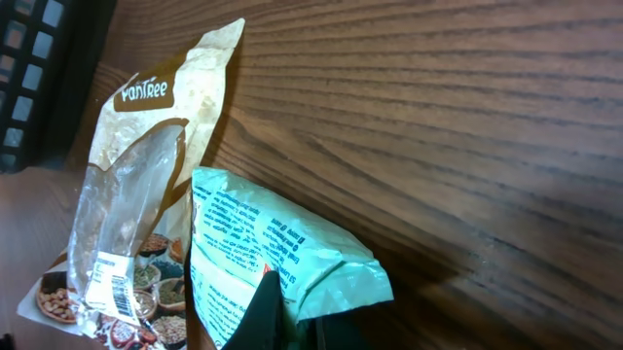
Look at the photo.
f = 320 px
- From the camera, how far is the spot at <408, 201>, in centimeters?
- around 12.1 cm
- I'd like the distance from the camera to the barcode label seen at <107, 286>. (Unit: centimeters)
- around 18.4 cm
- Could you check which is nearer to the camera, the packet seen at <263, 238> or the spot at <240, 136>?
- the packet seen at <263, 238>
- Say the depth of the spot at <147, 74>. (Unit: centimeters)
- around 23.2 cm
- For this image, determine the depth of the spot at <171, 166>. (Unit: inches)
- around 7.5 in
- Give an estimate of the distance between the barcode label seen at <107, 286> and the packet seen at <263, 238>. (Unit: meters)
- around 0.142 m
